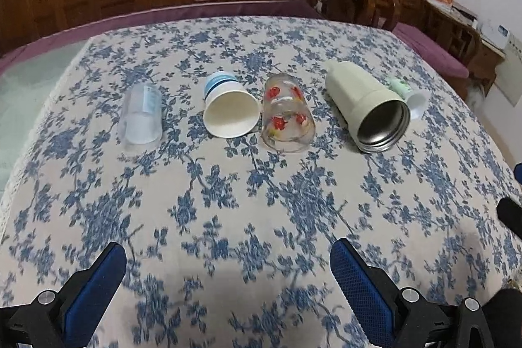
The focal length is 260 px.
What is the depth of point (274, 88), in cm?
32.1
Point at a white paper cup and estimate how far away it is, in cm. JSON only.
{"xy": [232, 110], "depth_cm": 31.2}
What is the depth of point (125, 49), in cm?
52.5
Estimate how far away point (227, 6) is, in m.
1.028
